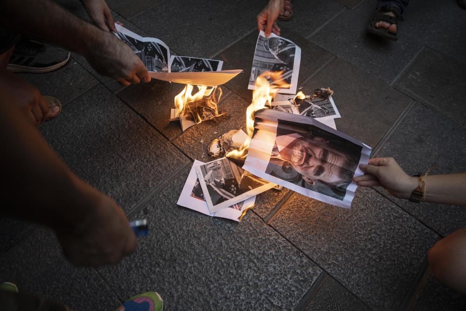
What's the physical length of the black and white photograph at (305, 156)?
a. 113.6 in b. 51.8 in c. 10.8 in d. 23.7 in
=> c
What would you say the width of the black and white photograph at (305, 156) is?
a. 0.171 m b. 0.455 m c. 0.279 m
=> a
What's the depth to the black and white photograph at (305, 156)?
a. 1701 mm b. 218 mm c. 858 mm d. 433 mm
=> c
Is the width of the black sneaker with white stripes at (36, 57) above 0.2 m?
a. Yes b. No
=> b
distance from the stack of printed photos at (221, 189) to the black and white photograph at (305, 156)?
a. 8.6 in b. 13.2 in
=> a
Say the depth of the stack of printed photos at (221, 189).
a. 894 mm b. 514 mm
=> a
